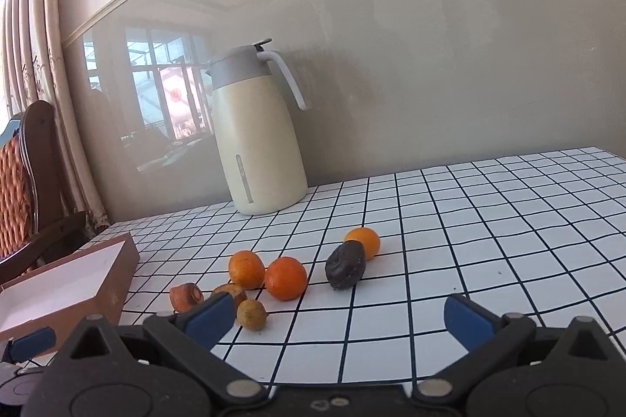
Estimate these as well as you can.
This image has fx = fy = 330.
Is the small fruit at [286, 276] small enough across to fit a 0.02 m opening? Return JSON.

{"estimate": false}

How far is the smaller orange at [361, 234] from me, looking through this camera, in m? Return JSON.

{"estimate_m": 0.310}

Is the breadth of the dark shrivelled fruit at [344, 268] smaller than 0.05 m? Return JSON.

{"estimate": true}

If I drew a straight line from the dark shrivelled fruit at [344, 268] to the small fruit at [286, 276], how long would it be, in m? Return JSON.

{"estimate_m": 0.051}

